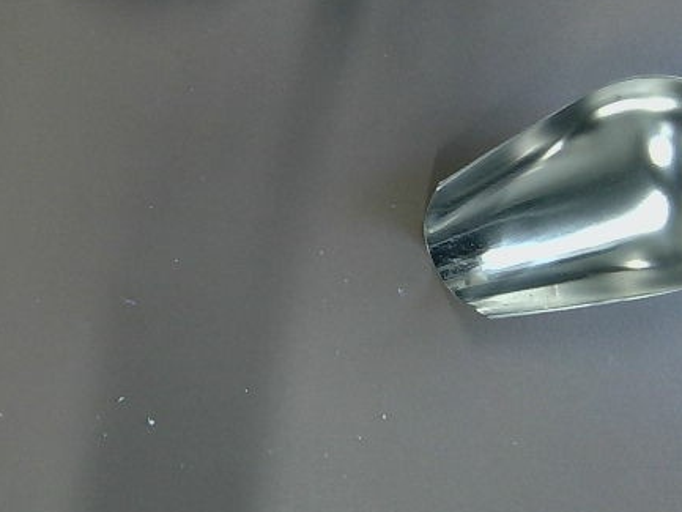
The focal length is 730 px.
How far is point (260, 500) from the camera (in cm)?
36.5
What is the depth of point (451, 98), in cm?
36.8
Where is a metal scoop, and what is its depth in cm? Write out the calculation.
Location: (602, 200)
Opposite edges: (587, 95), (617, 301)
Apparent span = √((617 - 587)² + (301 - 95)²) = 208 px
Physical span ≈ 9.4 cm
Distance from the camera = focal length · physical span / apparent span = 730 · 9.4 / 208 = 33.0 cm
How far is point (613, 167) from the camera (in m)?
0.33
